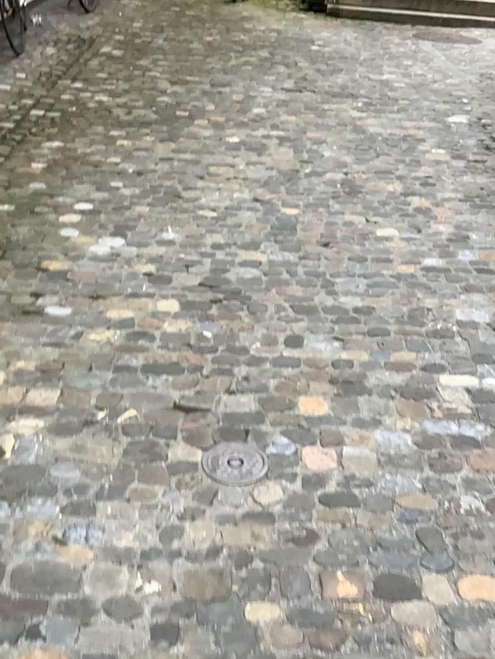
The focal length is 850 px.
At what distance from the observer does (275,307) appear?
3.25m

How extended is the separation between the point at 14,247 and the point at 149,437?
4.81 feet

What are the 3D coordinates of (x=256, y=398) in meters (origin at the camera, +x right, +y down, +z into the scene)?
(0.03, 0.22, 2.72)

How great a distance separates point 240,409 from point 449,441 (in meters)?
0.64

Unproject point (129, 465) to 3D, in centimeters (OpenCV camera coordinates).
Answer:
(-33, 38, 240)

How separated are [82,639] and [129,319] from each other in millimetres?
1424

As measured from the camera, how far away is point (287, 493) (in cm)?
233

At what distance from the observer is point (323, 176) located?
4.59m

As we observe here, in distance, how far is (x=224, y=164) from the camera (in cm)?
468

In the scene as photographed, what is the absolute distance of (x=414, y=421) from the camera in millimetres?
2645

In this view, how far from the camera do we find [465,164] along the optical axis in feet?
16.1

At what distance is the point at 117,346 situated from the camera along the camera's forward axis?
2951 millimetres

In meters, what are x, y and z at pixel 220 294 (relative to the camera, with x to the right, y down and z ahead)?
(-0.11, -0.13, 3.31)

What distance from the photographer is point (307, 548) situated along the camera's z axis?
84.7 inches

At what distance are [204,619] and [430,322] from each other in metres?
1.64

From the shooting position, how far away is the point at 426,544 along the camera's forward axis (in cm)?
217
